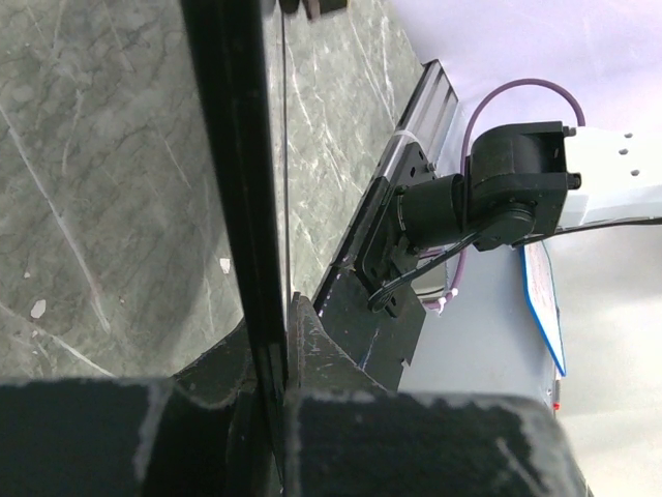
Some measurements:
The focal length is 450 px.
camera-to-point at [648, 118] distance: 589 mm
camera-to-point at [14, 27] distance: 197 mm
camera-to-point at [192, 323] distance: 244 mm
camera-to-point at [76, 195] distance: 206 mm
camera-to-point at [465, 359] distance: 518 mm
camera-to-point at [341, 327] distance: 345 mm
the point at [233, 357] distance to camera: 89 mm
